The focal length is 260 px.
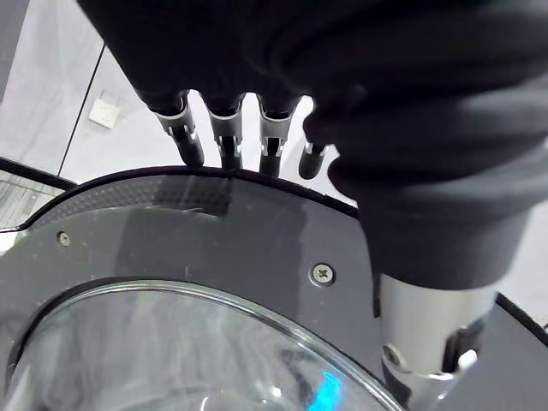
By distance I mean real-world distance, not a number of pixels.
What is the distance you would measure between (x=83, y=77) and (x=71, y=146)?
25.0cm

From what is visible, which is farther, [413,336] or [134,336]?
[134,336]

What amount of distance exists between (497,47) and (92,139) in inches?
47.46

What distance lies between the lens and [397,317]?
0.232ft

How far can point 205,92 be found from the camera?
77 millimetres

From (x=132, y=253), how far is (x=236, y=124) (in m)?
0.093

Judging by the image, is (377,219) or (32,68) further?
(32,68)

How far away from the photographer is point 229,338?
10.7 centimetres

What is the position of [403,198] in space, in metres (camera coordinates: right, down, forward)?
(0.025, -0.003, 0.053)

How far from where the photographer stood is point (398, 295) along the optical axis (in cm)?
6.8

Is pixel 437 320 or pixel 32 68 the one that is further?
pixel 32 68

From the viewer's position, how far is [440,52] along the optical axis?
1.56 inches

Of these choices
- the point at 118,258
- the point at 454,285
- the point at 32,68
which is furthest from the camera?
the point at 32,68

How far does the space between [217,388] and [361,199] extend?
105mm

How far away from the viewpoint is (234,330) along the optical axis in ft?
0.349

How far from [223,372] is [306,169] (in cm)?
12.7

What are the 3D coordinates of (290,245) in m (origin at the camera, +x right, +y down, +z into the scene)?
(0.003, 0.011, 0.094)

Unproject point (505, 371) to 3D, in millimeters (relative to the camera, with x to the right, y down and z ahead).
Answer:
(68, 48, 78)

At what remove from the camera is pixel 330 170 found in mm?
66

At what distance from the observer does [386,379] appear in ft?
0.277

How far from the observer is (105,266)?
118mm

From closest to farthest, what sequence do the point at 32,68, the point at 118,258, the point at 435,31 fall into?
the point at 435,31, the point at 118,258, the point at 32,68
